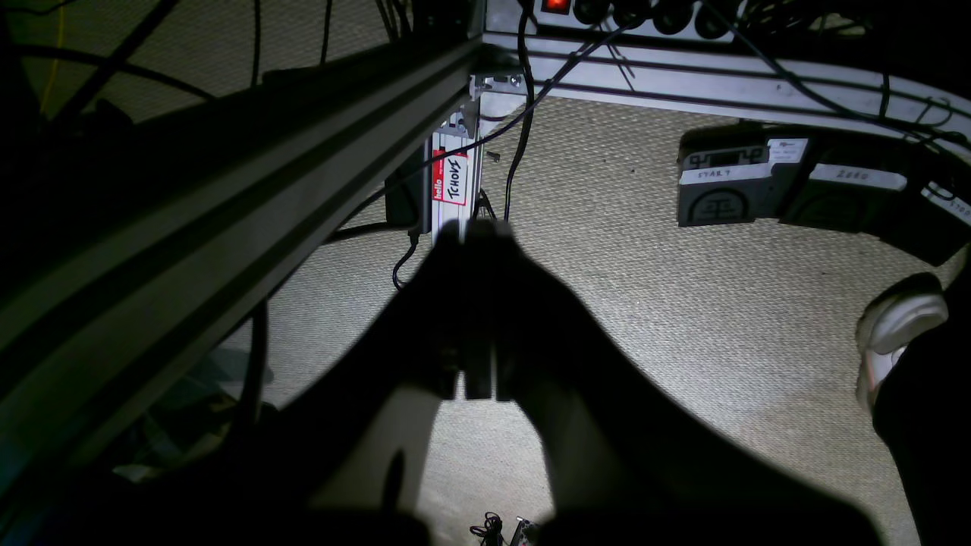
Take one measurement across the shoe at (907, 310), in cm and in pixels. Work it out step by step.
Physical size ≈ 18.0 cm
Opposite edges: (858, 374), (935, 276)
Size in the image = sqrt((935 - 858)^2 + (374 - 276)^2) = 125 px
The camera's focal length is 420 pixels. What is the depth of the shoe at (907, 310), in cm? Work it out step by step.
Depth = focal length * physical size / size in the image = 420 * 18.0 / 125 = 60.5 cm
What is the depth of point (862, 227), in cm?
51.3
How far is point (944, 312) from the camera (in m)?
0.53
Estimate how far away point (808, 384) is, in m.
0.71
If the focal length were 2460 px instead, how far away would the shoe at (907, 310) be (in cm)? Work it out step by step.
Depth = focal length * physical size / size in the image = 2460 * 18.0 / 125 = 354.2 cm
